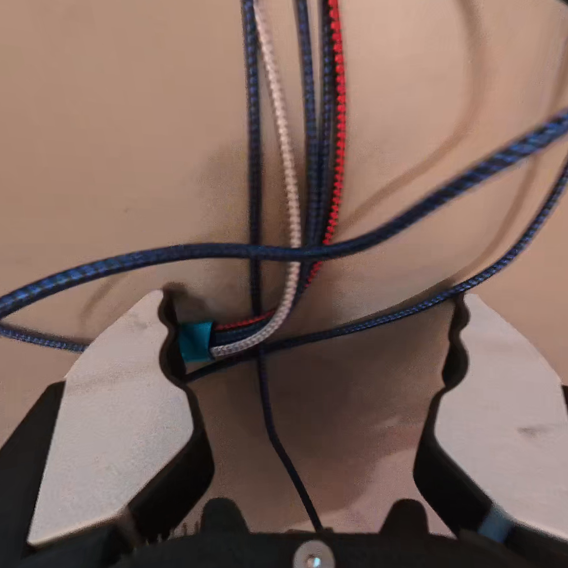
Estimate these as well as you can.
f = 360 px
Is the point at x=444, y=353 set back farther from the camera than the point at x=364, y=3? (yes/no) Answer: yes
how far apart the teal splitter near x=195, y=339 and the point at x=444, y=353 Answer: Close to 10.1 cm.
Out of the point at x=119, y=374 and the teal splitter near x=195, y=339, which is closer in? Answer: The point at x=119, y=374 is the nearer one.
